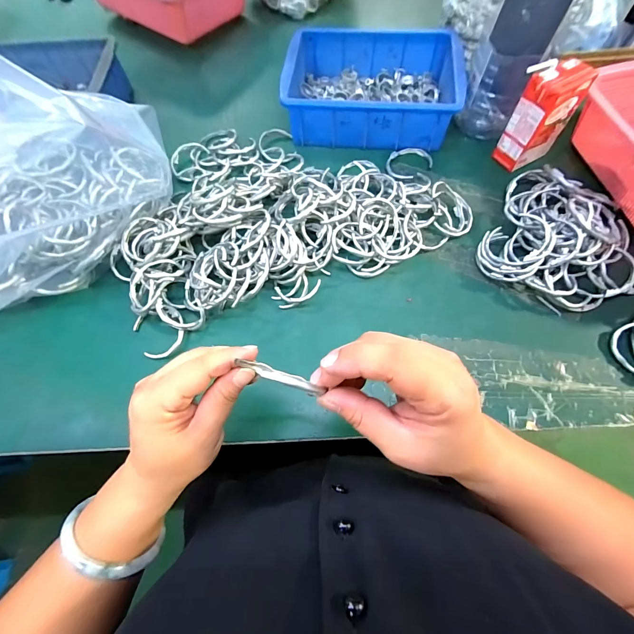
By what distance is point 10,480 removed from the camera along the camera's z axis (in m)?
0.866

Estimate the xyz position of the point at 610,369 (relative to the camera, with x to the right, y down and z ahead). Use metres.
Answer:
(0.307, 0.055, 0.336)

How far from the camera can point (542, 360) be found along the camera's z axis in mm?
343

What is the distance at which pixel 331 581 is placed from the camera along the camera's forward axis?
0.524 feet

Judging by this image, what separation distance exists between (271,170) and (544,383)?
42.3 centimetres

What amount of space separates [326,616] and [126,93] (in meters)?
0.717

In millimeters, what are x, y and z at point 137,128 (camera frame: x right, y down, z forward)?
(-226, -238, 403)

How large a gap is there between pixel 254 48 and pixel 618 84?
0.584m

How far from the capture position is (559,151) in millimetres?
459

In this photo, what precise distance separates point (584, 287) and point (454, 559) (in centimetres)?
35.9

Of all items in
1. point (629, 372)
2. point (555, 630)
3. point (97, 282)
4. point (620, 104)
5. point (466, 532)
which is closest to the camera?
point (555, 630)

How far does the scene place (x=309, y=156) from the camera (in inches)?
19.34

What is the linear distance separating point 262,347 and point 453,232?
0.274 m

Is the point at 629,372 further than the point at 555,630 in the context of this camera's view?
Yes

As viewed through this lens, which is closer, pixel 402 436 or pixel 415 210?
pixel 402 436

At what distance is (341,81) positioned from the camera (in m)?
0.511

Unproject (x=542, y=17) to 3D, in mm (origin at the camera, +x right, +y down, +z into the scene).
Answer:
(266, -354, 379)

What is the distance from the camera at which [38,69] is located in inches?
21.03

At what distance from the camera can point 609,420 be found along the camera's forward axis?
31.6 cm

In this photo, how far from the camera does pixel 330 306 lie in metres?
0.380

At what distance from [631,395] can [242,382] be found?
385 mm

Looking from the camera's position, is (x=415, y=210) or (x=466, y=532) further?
(x=415, y=210)

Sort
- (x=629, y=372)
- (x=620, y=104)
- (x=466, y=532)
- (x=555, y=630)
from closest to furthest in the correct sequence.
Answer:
(x=555, y=630) < (x=466, y=532) < (x=629, y=372) < (x=620, y=104)
